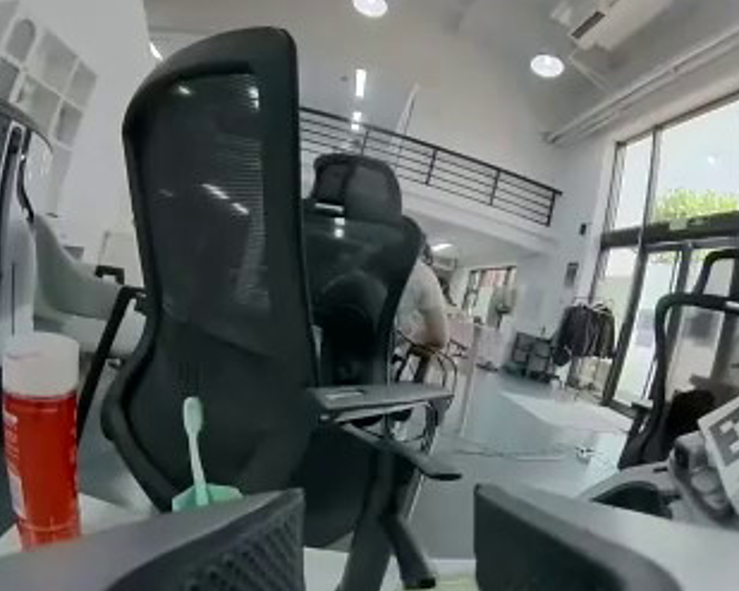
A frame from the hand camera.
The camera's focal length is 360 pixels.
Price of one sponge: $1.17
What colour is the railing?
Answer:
The railing is black.
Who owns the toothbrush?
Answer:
I can't tell from the photo who owns the toothbrush.
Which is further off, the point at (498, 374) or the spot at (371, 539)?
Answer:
the point at (498, 374)
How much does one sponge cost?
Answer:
One sponge costs $1.17.
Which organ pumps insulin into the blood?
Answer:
The pancreas
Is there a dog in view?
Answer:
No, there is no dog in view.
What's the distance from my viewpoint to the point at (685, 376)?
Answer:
about 3.39 meters
